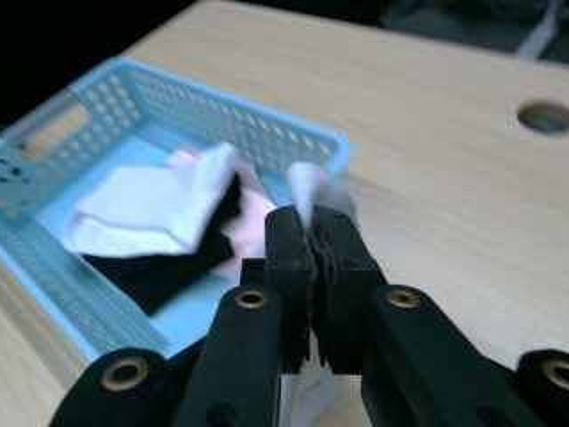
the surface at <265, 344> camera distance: 0.06 m
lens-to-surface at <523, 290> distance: 0.28 m
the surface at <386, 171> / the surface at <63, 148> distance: 0.32 m
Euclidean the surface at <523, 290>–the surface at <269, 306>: 0.27 m
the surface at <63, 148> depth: 0.39 m
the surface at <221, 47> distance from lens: 0.54 m
